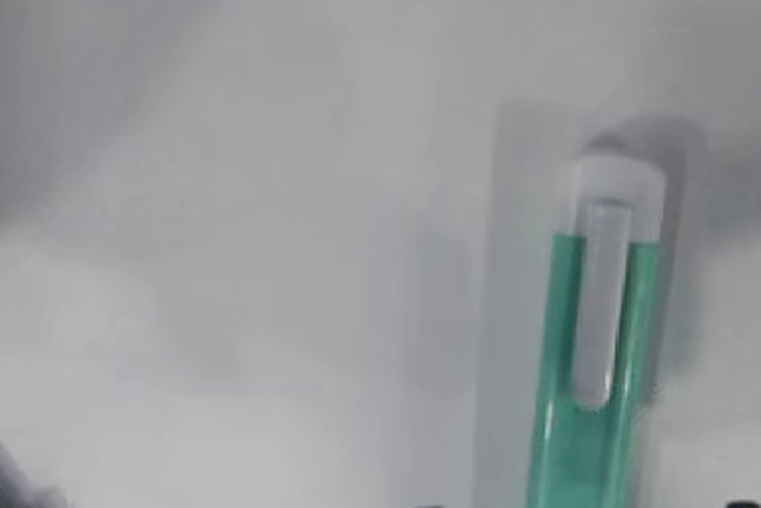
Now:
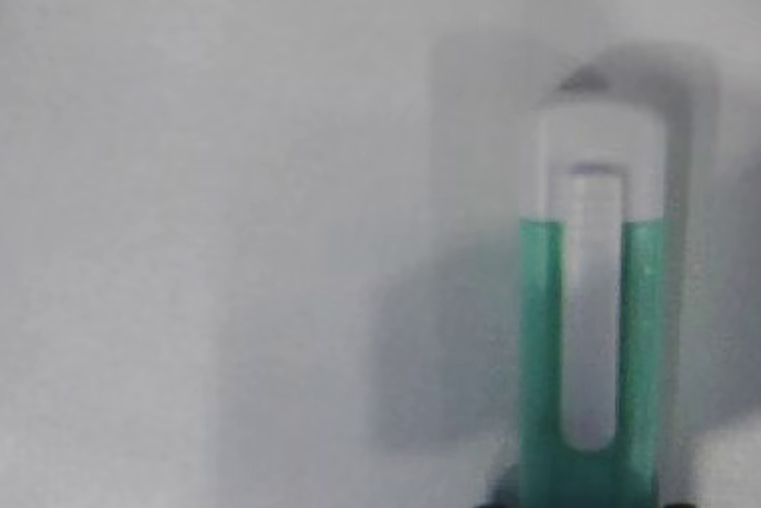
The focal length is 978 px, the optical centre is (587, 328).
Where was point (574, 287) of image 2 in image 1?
[589, 286]
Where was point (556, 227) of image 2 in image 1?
[580, 240]
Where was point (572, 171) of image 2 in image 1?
[595, 202]
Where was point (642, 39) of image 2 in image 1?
[653, 111]
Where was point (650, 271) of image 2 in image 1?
[653, 279]
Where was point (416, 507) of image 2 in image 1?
[465, 457]
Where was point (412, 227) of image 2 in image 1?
[477, 241]
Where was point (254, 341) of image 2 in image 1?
[353, 322]
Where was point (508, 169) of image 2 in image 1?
[551, 201]
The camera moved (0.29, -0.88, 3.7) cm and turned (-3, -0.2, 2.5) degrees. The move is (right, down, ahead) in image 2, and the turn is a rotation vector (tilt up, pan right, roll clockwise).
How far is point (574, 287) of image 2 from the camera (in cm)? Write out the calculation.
Same point in image 1: (589, 286)
Lens distortion: small
Without the rotation = (589, 286) rotated by (3, 0.2, -2.5) degrees = (589, 234)
Parallax in y = 234 − 287 = -53 px
Pixels from centre = 234 − 328 = -94 px
Depth = (focal length × move down − pixels from centre × move ahead) / parallax = (978 × (-0.88) − (-94) × 3.7) / (-53) = (-860.64 − (-347.8)) / (-53) = -512.84 / (-53) = 9.7 cm
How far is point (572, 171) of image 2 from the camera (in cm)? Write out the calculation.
Same point in image 1: (595, 202)
Lens distortion: small
Without the rotation = (595, 202) rotated by (3, 0.2, -2.5) degrees = (592, 149)
Parallax in y = 149 − 171 = -22 px
Pixels from centre = 149 − 328 = -179 px
Depth = (focal length × move down − pixels from centre × move ahead) / parallax = (978 × (-0.88) − (-179) × 3.7) / (-22) = (-860.64 − (-662.3)) / (-22) = -198.34 / (-22) = 9.0 cm
